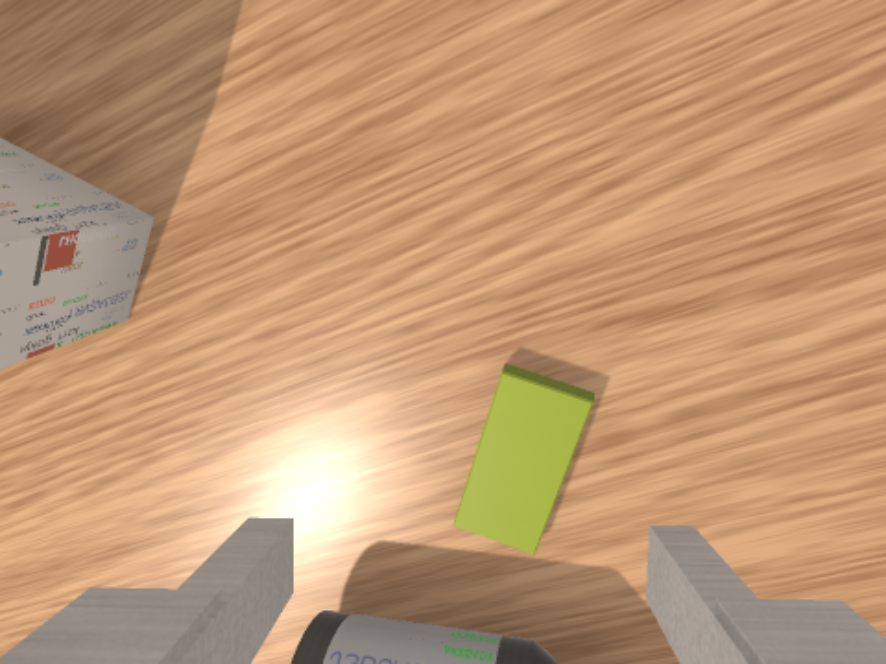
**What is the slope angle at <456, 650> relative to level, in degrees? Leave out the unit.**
86

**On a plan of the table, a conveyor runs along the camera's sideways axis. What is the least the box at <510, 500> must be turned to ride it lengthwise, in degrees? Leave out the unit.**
75

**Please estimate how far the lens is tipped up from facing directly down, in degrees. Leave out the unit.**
23

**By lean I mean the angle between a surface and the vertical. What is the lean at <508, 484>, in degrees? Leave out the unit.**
90

